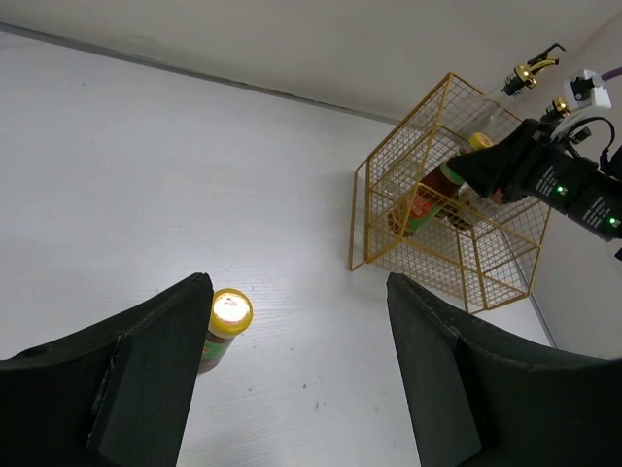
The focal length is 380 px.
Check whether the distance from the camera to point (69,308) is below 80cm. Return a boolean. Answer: True
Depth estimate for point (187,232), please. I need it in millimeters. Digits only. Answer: 476
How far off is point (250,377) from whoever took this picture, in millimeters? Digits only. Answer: 433
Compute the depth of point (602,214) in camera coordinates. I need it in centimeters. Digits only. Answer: 38.7
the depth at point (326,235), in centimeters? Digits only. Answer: 58.7
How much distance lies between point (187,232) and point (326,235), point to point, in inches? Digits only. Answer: 8.3
